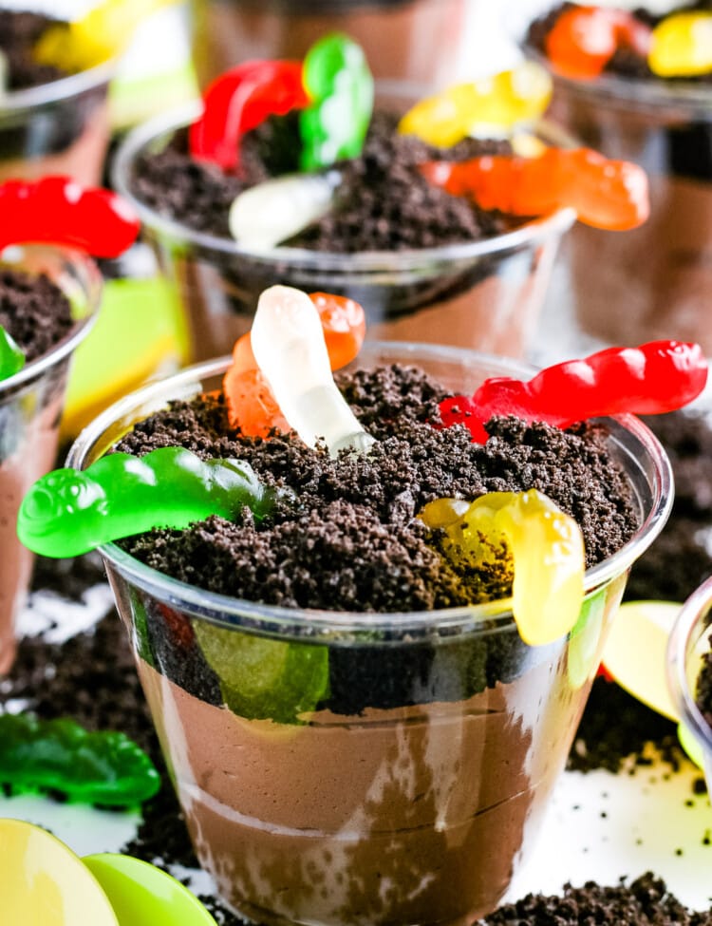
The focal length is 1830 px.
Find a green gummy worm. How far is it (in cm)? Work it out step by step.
Pixel: (135, 499)
Opposite edges: (17, 519), (275, 491)
Span in pixels = √((275 − 17)² + (519 − 491)²) = 260 px
True span ≈ 3.7 cm
Distance = focal length × true span / span in pixels = 1830 × 3.7 / 260 = 26.0 cm
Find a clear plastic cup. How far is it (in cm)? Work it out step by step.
Pixel: (376, 279)
Opposite edges: (144, 234), (543, 298)
Span in pixels = √((543 − 144)² + (298 − 234)²) = 404 px
True span ≈ 8.5 cm
Distance = focal length × true span / span in pixels = 1830 × 8.5 / 404 = 38.5 cm
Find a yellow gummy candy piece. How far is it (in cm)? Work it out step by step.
Pixel: (530, 552)
Opposite edges: (452, 499), (577, 618)
Span in pixels = √((577 − 452)² + (618 − 499)²) = 173 px
True span ≈ 2.4 cm
Distance = focal length × true span / span in pixels = 1830 × 2.4 / 173 = 25.4 cm
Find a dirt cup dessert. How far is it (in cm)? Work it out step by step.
Pixel: (353, 201)
Opposite edges: (114, 179), (638, 220)
Span in pixels = √((638 − 114)² + (220 − 179)²) = 526 px
True span ≈ 11.4 cm
Distance = focal length × true span / span in pixels = 1830 × 11.4 / 526 = 39.7 cm
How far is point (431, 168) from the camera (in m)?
0.400
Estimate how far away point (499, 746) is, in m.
0.275
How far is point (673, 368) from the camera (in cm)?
29.2
